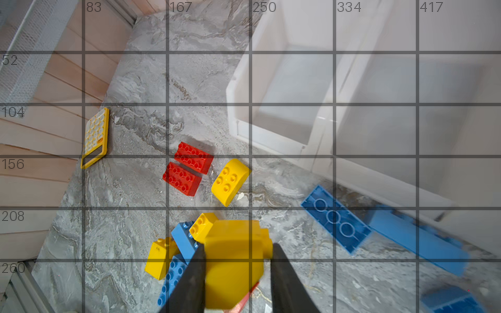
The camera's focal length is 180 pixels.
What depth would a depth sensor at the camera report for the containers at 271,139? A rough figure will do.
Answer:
About 22 cm
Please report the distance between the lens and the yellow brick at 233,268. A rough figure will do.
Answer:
About 8 cm
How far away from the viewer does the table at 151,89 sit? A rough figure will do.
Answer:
About 41 cm
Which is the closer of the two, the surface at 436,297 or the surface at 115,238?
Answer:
The surface at 436,297
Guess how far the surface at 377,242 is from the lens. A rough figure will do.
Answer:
About 18 cm
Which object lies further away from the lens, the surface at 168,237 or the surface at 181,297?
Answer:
The surface at 168,237
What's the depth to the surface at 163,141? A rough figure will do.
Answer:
About 35 cm
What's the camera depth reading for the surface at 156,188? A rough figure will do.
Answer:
About 33 cm
